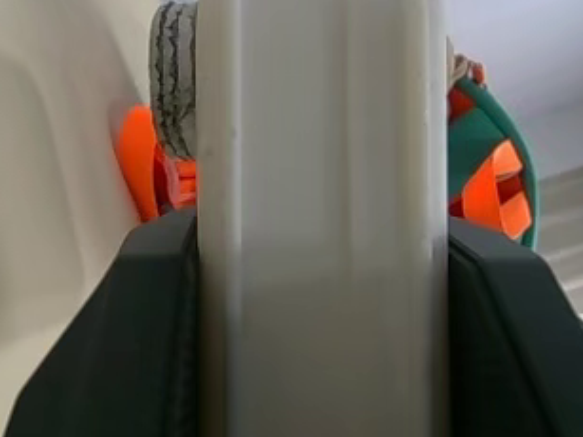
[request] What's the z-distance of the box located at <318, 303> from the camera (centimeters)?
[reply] Estimated at 7.6 cm.
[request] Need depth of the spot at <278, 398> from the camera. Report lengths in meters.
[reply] The depth is 0.075 m.
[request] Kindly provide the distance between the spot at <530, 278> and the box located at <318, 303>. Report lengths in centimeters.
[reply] Looks like 2.1 cm.
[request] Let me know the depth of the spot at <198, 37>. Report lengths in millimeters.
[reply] Estimated at 82 mm.
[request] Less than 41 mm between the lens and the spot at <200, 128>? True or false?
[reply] False
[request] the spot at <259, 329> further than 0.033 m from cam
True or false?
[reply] True
